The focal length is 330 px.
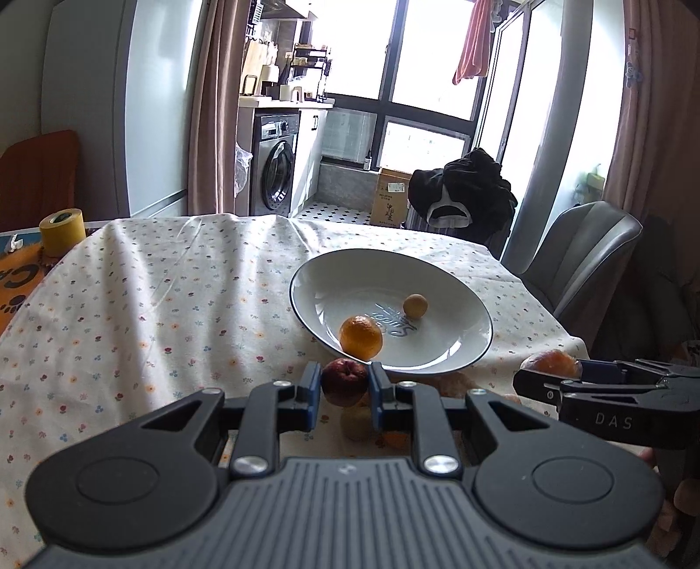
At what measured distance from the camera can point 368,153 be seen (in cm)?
273.4

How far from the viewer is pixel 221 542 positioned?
3.7cm

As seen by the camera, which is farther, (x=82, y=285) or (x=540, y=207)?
(x=540, y=207)

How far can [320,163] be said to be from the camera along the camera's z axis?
278.8cm

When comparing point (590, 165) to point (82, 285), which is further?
point (590, 165)

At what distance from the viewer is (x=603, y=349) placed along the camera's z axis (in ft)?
3.398

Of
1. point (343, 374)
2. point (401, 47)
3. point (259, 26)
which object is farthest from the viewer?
point (401, 47)

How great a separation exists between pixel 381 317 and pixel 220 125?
3.683ft

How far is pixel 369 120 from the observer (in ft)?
8.541

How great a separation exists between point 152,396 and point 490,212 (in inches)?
49.06

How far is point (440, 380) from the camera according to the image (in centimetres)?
24.7

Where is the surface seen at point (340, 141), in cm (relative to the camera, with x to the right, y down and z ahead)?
(-4.2, -138.0, 276.5)

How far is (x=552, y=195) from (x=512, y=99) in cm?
89.7

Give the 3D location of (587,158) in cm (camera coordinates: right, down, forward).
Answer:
(102.0, -56.2, 99.7)

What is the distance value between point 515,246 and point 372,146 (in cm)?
187.3

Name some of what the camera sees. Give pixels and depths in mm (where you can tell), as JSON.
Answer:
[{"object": "small tan round fruit", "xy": [414, 305], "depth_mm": 347}, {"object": "small dark red wrinkled fruit", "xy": [344, 378], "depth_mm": 131}, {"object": "flower-print tablecloth", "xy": [153, 306], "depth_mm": 302}, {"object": "round orange mandarin", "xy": [360, 337], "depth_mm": 270}, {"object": "yellow tape roll", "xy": [61, 231]}]

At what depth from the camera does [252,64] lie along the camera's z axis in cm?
134.1

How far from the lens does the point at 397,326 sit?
34.0 centimetres
